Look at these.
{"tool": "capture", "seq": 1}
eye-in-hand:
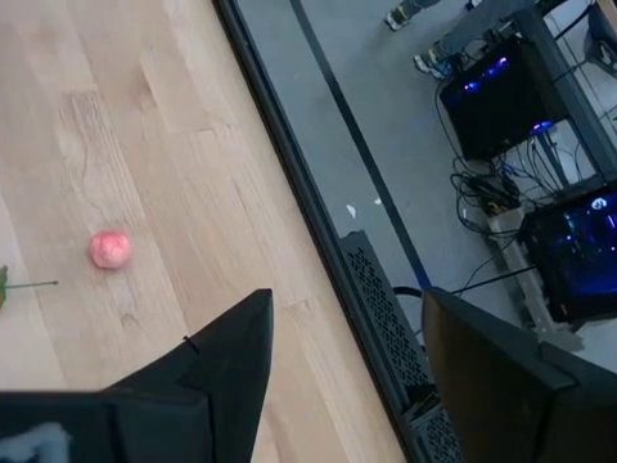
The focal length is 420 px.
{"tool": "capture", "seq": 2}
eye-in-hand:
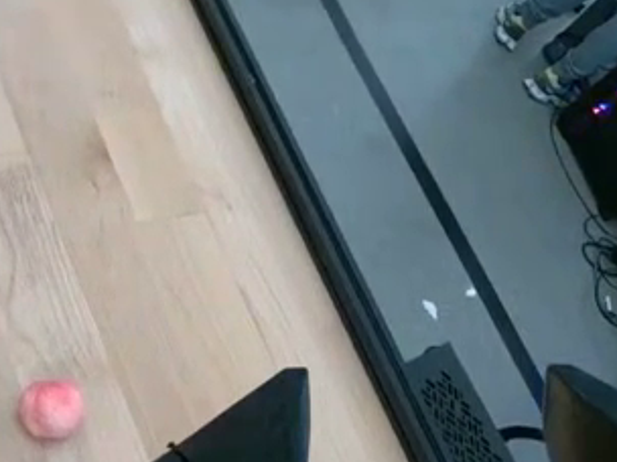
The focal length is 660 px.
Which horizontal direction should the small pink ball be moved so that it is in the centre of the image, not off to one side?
right

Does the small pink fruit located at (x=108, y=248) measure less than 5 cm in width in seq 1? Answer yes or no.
Yes.

